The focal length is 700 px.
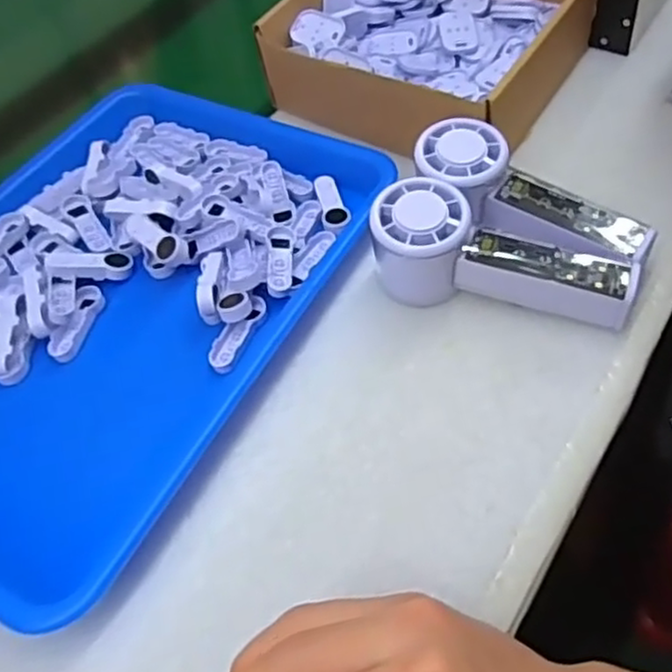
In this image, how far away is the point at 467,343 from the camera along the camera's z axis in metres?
0.407

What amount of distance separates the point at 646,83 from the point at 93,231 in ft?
1.399

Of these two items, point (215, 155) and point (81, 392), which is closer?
point (81, 392)

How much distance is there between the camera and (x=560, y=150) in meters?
0.485

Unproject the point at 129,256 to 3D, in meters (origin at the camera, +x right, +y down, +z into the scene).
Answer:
(-0.134, -0.054, 0.474)

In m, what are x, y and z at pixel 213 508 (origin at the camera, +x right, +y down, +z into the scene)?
(-0.062, 0.088, 0.382)

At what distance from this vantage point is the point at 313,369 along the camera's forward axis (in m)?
0.417

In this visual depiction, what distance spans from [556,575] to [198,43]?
0.882 meters

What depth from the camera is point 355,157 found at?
1.596ft

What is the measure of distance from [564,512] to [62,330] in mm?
307

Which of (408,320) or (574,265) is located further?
(408,320)

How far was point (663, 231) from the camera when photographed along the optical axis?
427 millimetres

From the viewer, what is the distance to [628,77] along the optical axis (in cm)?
52.0

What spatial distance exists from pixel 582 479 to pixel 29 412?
0.316 meters

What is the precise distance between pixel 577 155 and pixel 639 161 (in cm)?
4.3

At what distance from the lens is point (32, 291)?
447 millimetres

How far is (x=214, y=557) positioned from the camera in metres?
0.365

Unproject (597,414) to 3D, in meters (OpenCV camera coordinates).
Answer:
(0.141, 0.042, 0.370)

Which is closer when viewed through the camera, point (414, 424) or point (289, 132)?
point (414, 424)

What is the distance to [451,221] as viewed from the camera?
39.0 cm

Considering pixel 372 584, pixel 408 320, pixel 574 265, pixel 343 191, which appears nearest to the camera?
pixel 372 584

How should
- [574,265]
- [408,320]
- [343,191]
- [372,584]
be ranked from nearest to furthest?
[372,584] → [574,265] → [408,320] → [343,191]

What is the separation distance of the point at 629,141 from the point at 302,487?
337 mm
